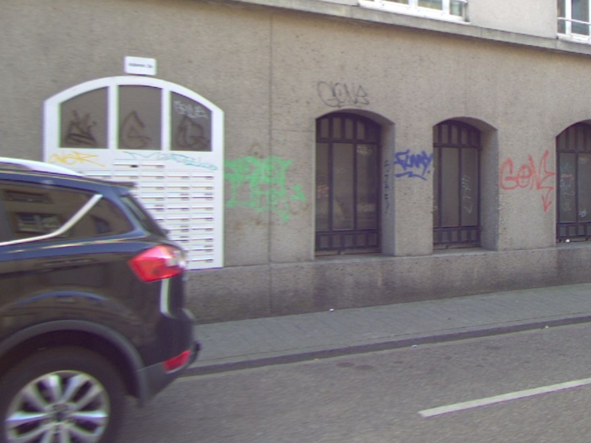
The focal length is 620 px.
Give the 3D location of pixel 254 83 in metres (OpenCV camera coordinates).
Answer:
(-0.45, -1.52, 7.10)

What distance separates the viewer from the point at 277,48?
7210 mm

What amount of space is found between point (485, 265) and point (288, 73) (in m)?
3.74

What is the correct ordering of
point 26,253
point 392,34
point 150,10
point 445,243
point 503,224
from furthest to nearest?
point 445,243
point 503,224
point 392,34
point 150,10
point 26,253

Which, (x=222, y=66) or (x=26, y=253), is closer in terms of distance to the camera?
(x=26, y=253)

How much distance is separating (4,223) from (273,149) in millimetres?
3939

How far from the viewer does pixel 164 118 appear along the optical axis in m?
6.79

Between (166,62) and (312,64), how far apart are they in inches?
65.8

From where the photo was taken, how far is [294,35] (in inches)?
285

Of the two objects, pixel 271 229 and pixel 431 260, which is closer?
pixel 271 229

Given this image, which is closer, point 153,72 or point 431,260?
point 153,72

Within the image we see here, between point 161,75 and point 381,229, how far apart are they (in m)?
3.28

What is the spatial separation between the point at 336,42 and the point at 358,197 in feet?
8.21

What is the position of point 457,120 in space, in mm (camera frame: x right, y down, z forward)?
(2341, -1393, 8611)

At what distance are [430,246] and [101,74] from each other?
15.2 feet

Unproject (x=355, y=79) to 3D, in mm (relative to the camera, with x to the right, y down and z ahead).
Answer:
(753, -1697, 7592)

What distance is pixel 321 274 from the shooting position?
7502 millimetres

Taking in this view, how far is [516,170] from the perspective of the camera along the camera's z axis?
862 cm

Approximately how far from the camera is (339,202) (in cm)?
908

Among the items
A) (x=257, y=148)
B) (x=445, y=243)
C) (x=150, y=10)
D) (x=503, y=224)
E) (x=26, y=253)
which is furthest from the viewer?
(x=445, y=243)

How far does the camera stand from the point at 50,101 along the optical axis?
6380mm

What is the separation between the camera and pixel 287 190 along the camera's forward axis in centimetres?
734

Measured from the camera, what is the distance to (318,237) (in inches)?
351
